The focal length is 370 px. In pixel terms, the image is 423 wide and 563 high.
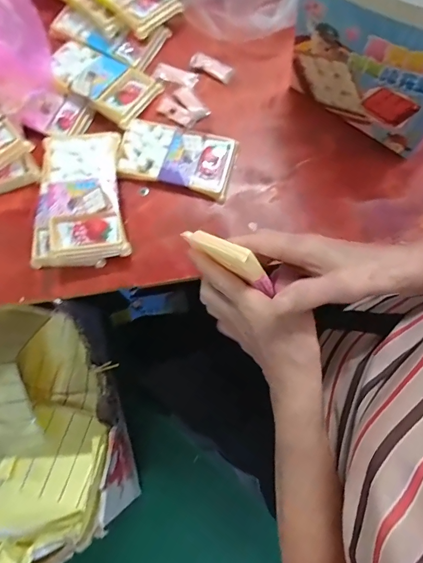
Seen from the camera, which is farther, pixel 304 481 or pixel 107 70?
pixel 107 70

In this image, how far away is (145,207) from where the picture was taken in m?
0.421

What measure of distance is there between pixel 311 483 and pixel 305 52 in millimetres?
408

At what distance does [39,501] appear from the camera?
2.644ft

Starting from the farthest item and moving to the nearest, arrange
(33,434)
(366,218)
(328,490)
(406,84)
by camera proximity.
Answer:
(33,434), (366,218), (406,84), (328,490)

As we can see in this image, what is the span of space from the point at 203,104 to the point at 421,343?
0.352 m

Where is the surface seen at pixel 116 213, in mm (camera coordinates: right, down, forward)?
(-97, -70, 380)

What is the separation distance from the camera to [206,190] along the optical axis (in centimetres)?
41.1

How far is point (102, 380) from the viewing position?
0.786 metres

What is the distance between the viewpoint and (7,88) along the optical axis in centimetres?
42.4

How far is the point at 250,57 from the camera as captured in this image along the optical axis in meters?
0.450

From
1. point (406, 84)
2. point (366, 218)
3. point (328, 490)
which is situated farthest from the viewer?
point (366, 218)

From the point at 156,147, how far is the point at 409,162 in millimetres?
288

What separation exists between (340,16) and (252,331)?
29.1cm

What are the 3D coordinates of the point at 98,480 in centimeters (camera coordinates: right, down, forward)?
(-20.4, 36.2, 71.0)

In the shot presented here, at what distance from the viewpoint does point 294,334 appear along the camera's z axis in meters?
0.299

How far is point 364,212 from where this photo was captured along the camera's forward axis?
40.4 centimetres

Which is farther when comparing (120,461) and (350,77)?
(120,461)

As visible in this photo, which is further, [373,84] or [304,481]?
[373,84]

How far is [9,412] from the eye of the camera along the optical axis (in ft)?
2.446

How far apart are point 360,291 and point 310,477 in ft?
0.499

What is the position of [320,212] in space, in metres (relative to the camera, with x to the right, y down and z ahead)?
(0.123, -0.079, 0.410)

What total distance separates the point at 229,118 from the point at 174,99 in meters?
0.070
